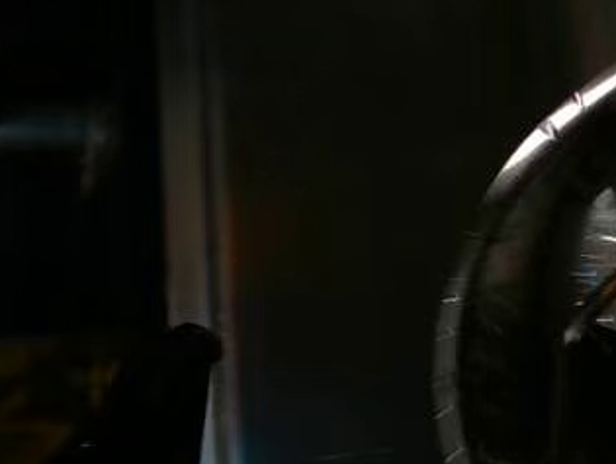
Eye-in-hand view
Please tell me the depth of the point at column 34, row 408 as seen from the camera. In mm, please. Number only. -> 325
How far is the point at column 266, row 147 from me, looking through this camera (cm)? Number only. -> 31.4
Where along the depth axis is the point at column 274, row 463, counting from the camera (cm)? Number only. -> 28.5
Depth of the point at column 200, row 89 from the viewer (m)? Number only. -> 0.317
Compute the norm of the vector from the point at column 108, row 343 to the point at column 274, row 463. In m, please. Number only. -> 0.098
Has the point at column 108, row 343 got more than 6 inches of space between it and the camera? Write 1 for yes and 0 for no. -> 1
